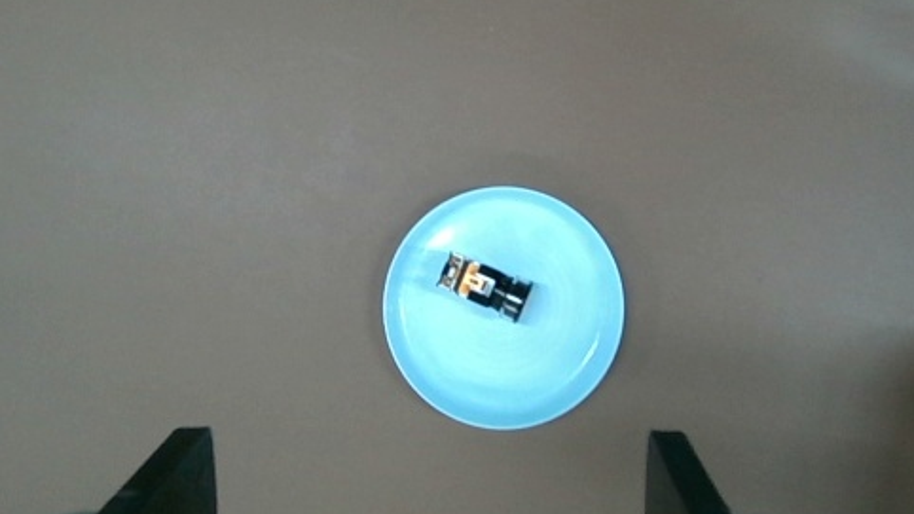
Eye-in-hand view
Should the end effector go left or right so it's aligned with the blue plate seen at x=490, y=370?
For the blue plate seen at x=490, y=370, it's right.
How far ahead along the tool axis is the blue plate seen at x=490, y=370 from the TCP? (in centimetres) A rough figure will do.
40 centimetres ahead.
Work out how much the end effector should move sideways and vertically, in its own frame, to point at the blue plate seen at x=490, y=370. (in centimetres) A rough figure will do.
Shift 2 centimetres to the right and 11 centimetres down.
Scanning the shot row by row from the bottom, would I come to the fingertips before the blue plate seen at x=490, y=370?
Yes.
